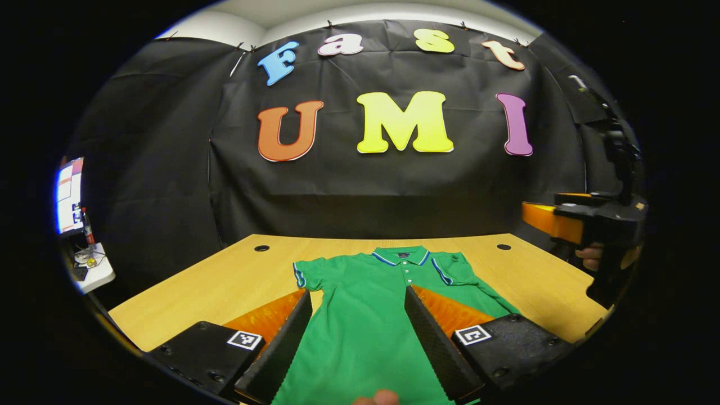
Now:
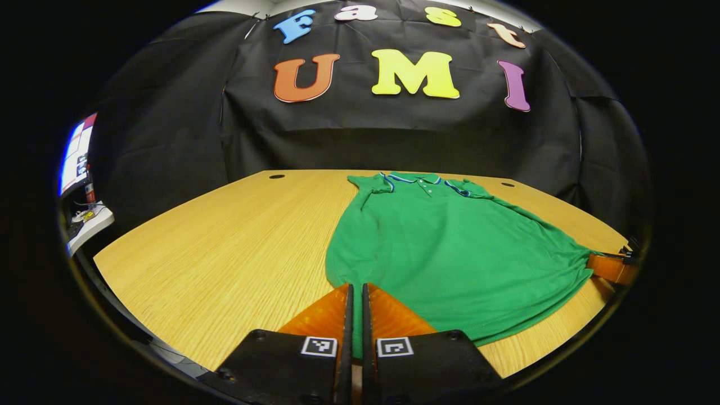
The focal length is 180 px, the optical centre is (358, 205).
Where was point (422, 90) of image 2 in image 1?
[411, 145]
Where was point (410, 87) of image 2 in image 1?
[398, 142]
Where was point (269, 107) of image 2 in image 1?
[254, 166]
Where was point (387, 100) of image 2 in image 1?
[374, 160]
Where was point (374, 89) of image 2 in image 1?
[360, 147]
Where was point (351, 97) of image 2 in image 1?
[336, 155]
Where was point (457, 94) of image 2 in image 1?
[450, 147]
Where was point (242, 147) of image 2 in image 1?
[232, 206]
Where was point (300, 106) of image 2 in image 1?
[285, 166]
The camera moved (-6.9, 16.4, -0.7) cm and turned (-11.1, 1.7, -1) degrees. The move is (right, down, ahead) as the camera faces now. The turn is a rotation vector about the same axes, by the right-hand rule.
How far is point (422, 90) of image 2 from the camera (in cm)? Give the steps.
In image 1: (411, 145)
Lens distortion: too large to triangulate
Depth by eye ≈ 53.4 cm
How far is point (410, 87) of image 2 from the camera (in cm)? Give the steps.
In image 1: (398, 142)
Lens distortion: too large to triangulate
Depth by eye ≈ 53.4 cm
